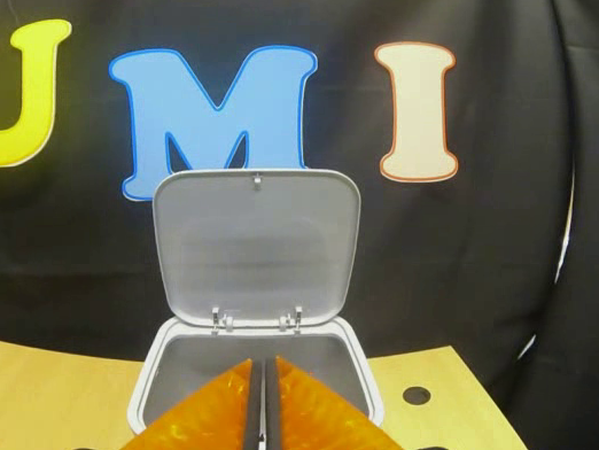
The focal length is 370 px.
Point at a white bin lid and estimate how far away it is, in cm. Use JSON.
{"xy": [255, 226], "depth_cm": 34.6}
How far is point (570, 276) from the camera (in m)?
0.589
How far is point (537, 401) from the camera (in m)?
0.587
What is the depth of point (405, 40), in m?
0.581
